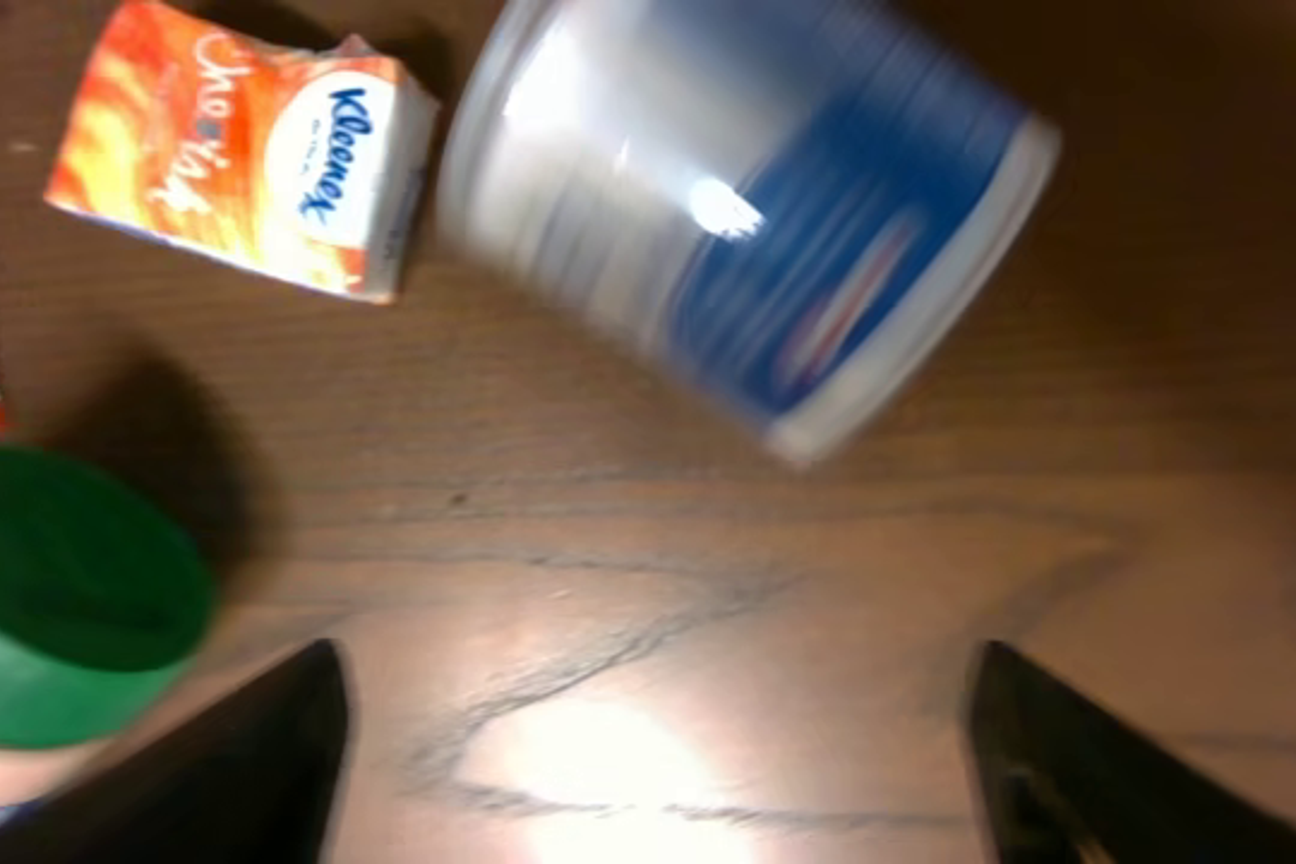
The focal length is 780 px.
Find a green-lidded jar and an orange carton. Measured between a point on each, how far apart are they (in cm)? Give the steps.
Green-lidded jar: at (51, 589), depth ≈ 16.0 cm
Orange carton: at (243, 152), depth ≈ 16.5 cm
Difference in the image plane ≈ 10.0 cm
Depth difference = 16.5 - 16.0 = 0.5 cm
Straight-line distance = sqrt(difference in the image plane^2 + depth difference^2) = sqrt(10.0^2 + 0.5^2) = 10.0 cm
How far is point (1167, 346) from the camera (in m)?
0.189
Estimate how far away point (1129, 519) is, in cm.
19.1
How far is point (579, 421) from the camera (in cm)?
19.7
